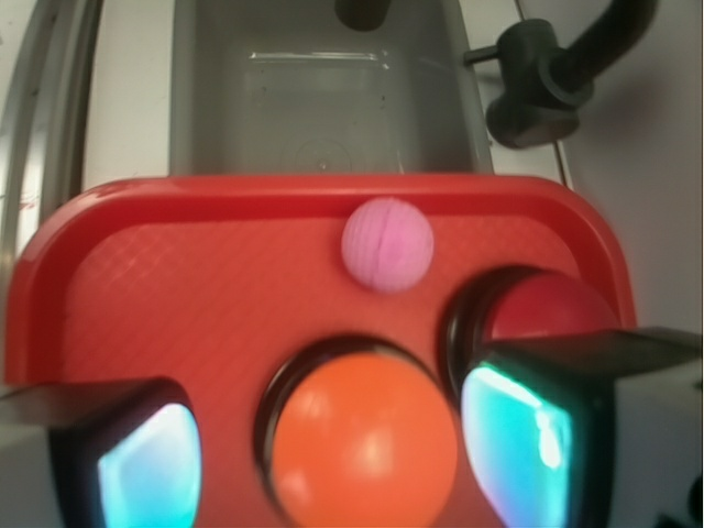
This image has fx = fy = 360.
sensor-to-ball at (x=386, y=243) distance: 14.3 cm
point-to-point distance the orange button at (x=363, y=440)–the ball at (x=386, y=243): 7.4 cm
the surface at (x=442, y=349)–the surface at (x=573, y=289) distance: 6.4 cm
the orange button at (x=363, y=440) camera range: 12.9 cm
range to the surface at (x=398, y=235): 14.4 cm
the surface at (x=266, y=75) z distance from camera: 25.3 cm
